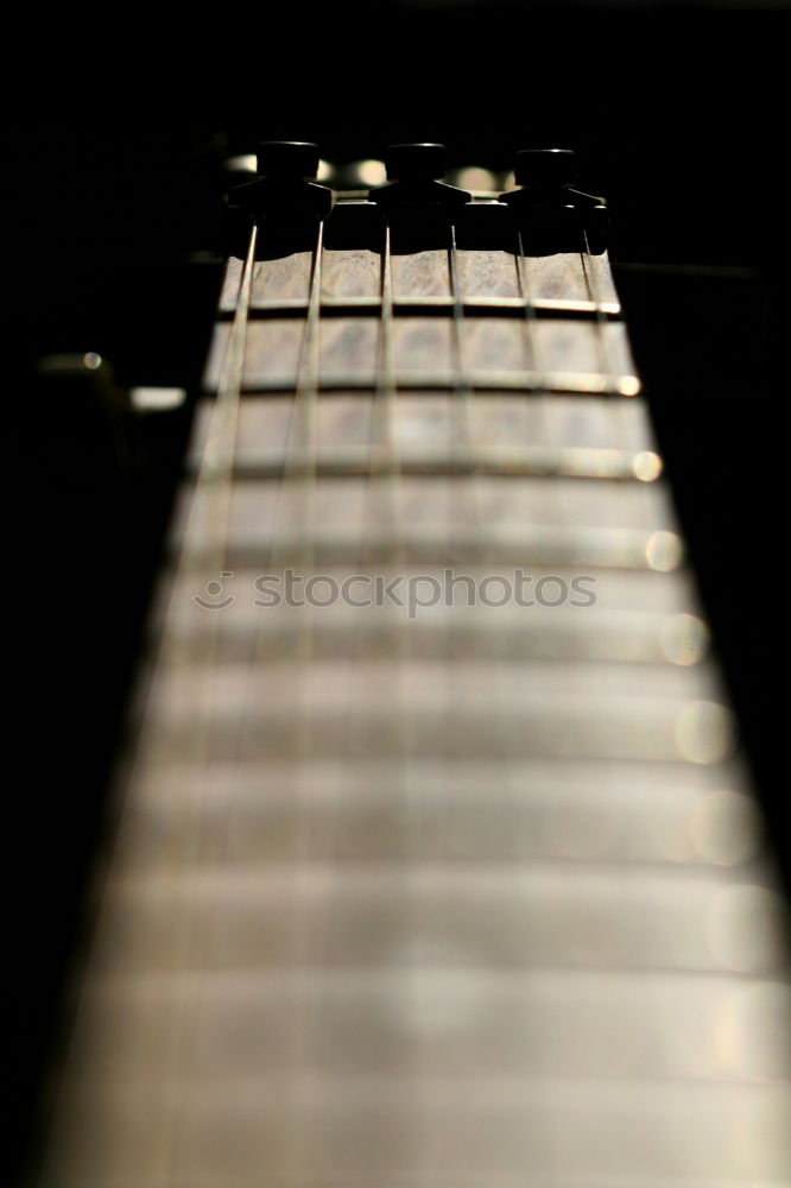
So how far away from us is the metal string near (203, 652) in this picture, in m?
0.15 m.
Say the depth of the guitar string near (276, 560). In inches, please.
6 in.
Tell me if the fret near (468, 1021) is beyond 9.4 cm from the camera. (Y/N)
Y.
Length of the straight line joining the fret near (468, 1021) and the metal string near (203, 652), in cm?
4 cm.
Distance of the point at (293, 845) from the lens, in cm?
14 cm.
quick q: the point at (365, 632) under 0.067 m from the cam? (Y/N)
N.
